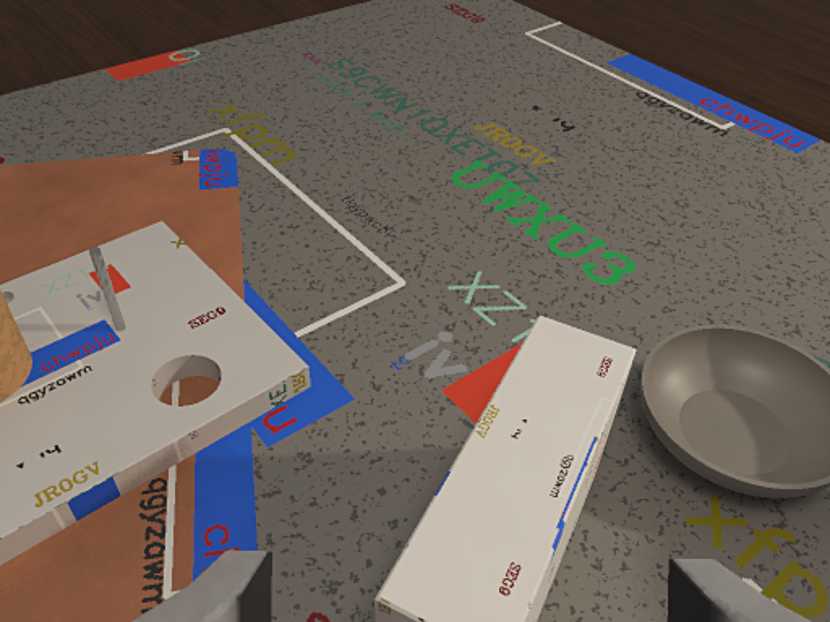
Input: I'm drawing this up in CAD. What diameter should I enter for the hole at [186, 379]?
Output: ~29 mm
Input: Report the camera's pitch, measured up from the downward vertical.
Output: ~47 deg
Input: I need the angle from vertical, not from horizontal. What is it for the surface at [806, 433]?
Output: ~60 deg
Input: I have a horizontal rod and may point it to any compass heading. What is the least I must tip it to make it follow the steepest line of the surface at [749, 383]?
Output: ~29 deg
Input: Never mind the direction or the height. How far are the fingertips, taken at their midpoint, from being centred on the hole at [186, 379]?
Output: ~167 mm
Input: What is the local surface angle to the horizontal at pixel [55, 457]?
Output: ~0 deg
